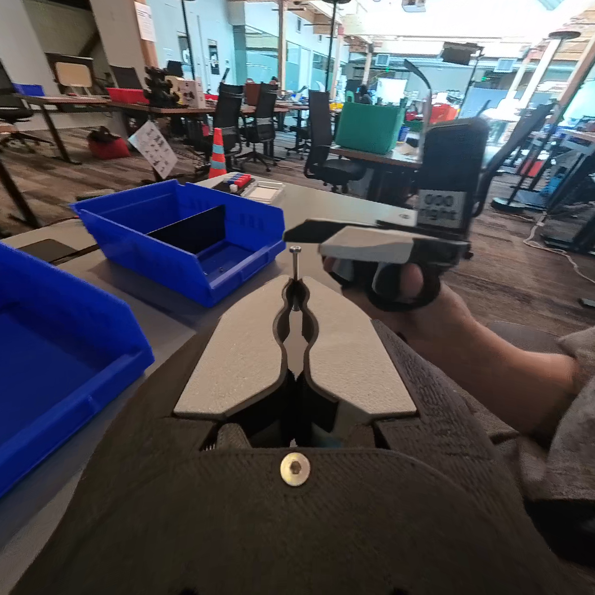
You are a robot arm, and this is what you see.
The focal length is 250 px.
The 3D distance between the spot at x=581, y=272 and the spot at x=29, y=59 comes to 8.78 m.
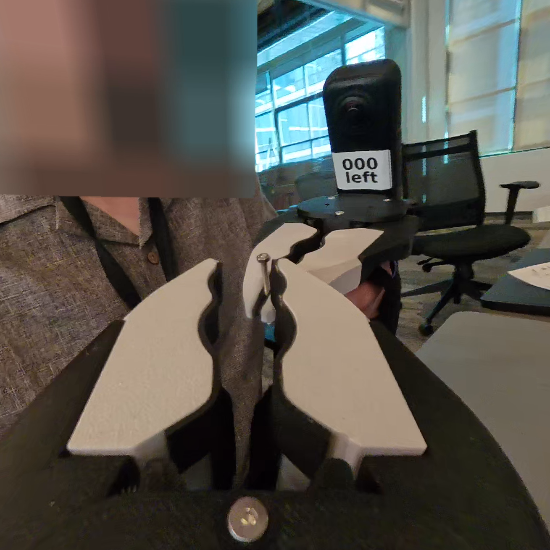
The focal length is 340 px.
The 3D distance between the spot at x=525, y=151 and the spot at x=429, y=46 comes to 1.74 m.
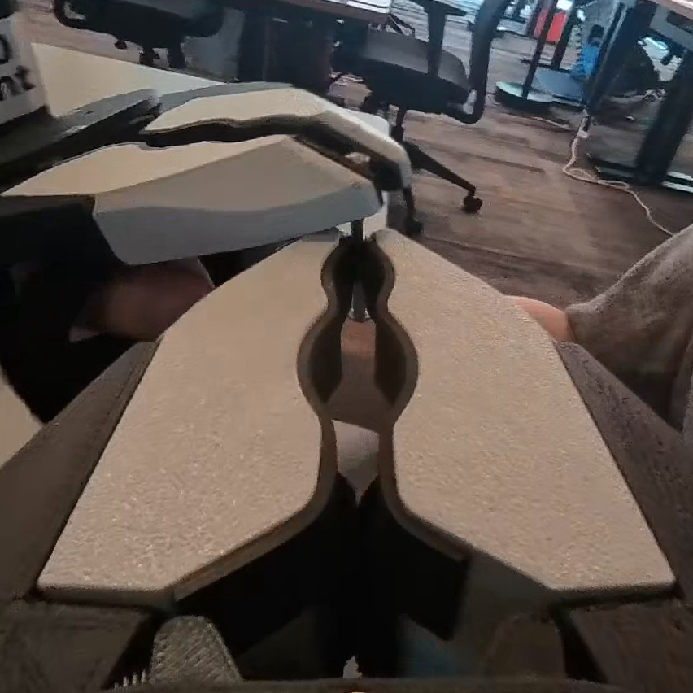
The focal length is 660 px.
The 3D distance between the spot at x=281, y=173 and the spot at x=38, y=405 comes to 0.10 m.
